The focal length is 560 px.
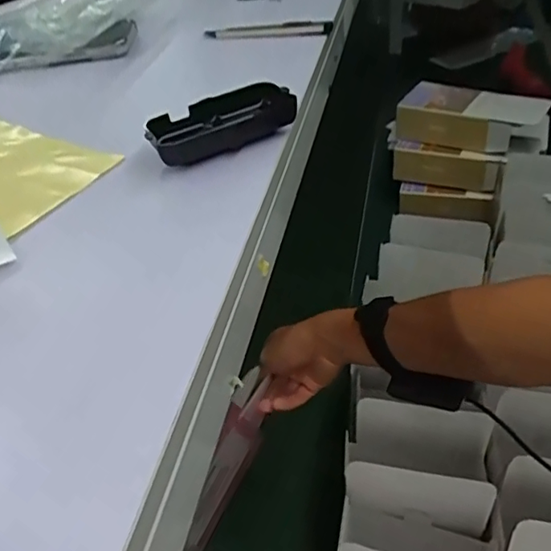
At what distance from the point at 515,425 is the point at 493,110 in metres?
0.688

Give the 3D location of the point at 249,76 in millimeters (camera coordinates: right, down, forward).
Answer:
(-29, -217, 615)

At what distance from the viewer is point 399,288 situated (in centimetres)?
69.5

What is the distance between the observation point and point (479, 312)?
15.39 inches

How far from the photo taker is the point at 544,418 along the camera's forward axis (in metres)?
0.516

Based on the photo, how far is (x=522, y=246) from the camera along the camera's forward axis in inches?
24.75

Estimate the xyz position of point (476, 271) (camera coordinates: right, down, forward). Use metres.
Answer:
(0.231, -0.005, 0.645)

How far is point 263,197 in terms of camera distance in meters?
0.389

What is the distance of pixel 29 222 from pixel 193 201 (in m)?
0.110

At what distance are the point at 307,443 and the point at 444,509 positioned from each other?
233mm

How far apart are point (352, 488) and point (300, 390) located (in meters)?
0.116

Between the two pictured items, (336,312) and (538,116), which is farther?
(538,116)

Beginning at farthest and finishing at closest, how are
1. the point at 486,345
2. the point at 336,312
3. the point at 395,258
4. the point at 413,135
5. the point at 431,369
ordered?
the point at 413,135
the point at 395,258
the point at 336,312
the point at 431,369
the point at 486,345

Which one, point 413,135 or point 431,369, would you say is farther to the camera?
point 413,135

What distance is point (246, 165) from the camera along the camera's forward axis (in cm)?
41.3

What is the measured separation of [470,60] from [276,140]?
1.271m

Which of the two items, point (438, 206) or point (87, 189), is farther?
point (438, 206)

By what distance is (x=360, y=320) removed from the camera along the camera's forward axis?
469 millimetres

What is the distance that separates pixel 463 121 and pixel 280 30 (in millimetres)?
453

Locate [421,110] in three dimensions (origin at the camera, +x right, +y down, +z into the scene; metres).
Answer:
(0.248, -0.281, 0.955)

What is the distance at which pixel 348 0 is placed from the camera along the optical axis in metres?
0.728

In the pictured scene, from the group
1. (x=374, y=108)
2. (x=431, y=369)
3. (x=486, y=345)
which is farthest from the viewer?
(x=374, y=108)

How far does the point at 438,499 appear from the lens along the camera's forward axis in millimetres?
457
